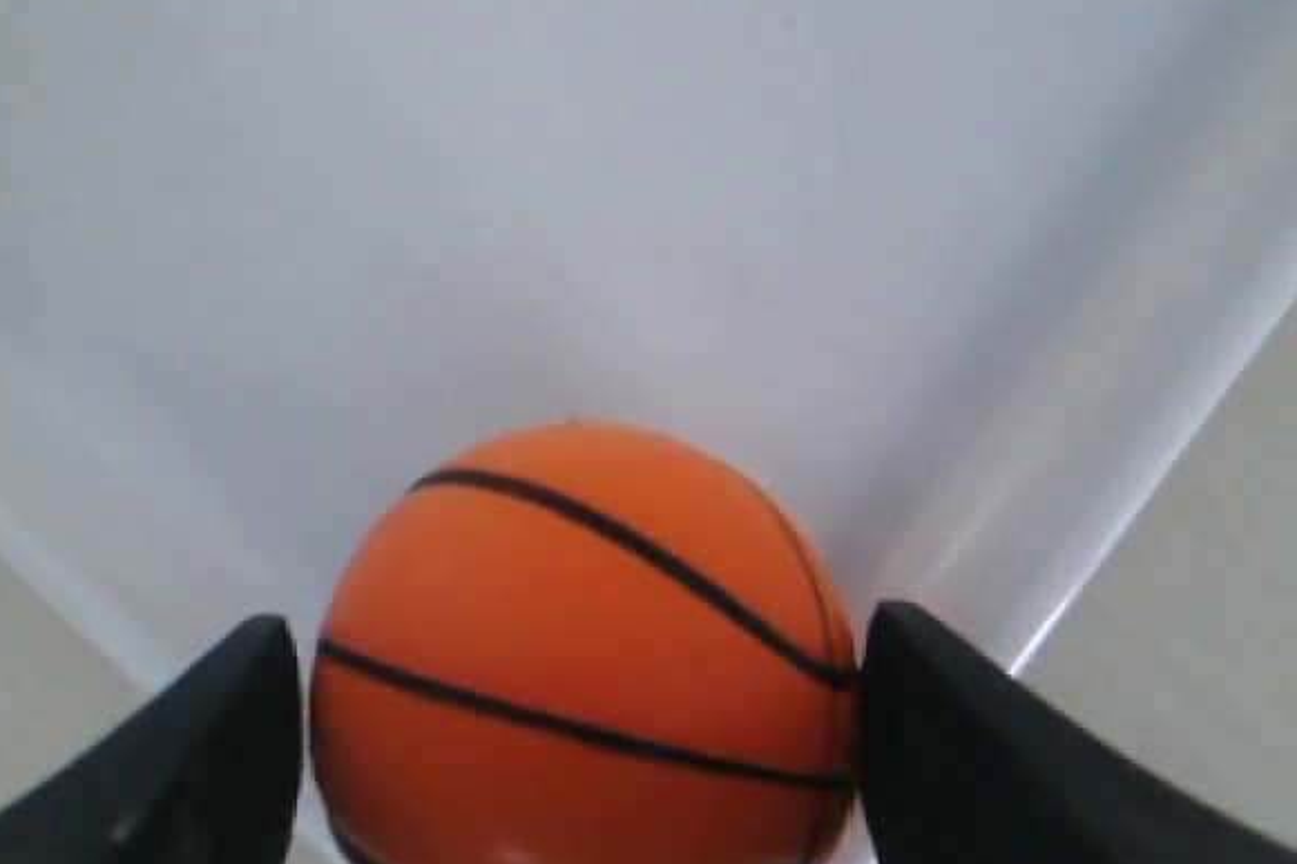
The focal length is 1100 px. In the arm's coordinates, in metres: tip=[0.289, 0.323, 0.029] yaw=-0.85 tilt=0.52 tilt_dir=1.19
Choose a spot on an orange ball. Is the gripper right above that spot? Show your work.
Orange ball: pixel (577, 574)
Spot straight below the gripper: (594, 705)
Error right in the picture ≈ 0.003 m
Error up in the picture ≈ 0.015 m
Picture right, in the arm's axes = (cos(yaw), sin(yaw)) = (cos(-0.85), sin(-0.85)) = (0.660, -0.751)
Picture up, in the arm's axes = (-sin(yaw), cos(yaw)) = (0.751, 0.660)
Move = error right × picture right + error up × picture up = 0.003 × (0.660, -0.751) + 0.015 × (0.751, 0.660) = (0.013, 0.008) m
Goal = tip + move = (0.289, 0.323) + (0.013, 0.008) = (0.302, 0.331) m
Distance to move = √(0.013² + 0.008²) = 0.015 m
Lined up (within 0.02 m)? 0.015 < 0.02, so yes
